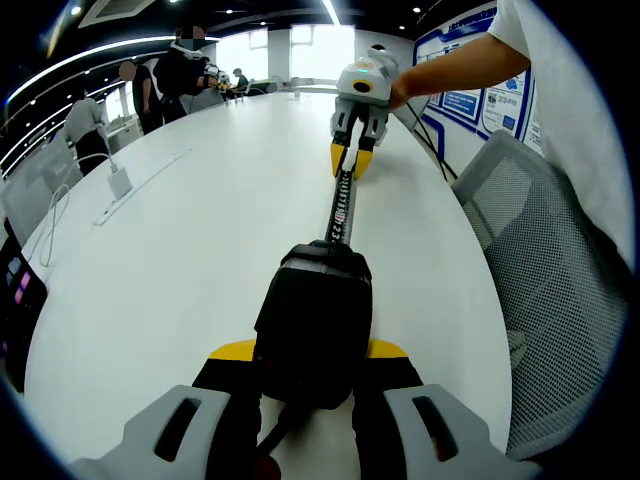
Which is closest to the camera between pixel (151, 229) and pixel (419, 146)?

Pixel (151, 229)

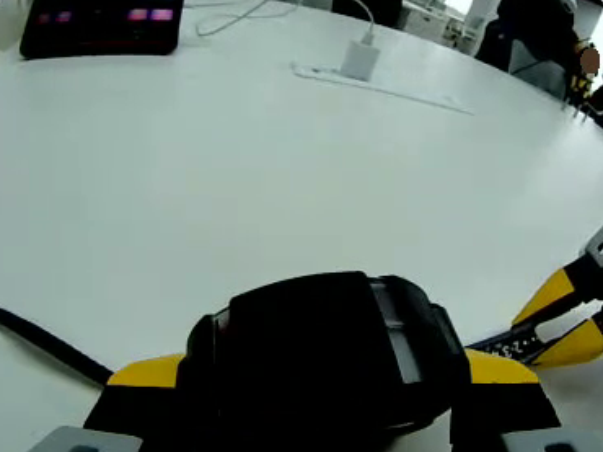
Which is closest to the camera between pixel (528, 245) and pixel (538, 177)?

Pixel (528, 245)

